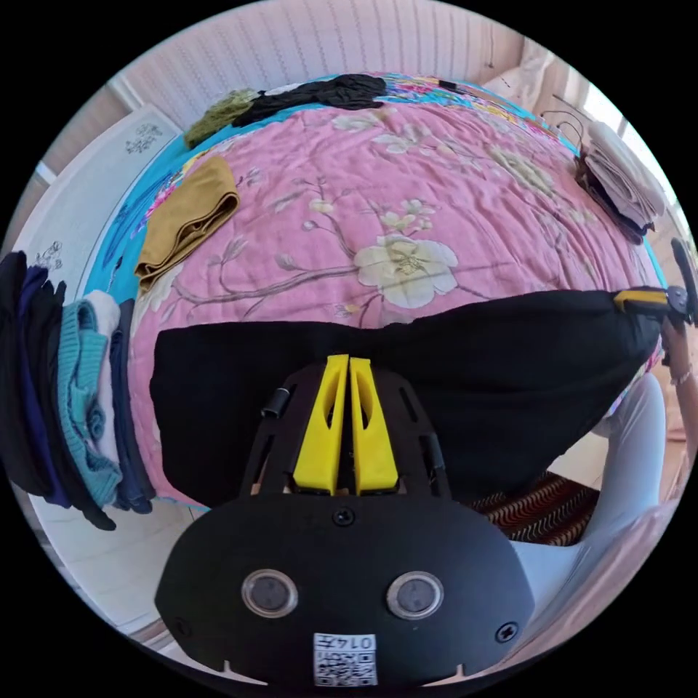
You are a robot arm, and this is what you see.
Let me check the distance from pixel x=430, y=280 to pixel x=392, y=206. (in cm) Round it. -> Approx. 13 cm
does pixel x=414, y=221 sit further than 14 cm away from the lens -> Yes
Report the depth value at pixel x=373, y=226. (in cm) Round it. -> Approx. 23 cm
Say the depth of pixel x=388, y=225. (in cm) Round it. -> Approx. 23 cm
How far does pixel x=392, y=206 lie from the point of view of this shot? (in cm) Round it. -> Approx. 23 cm
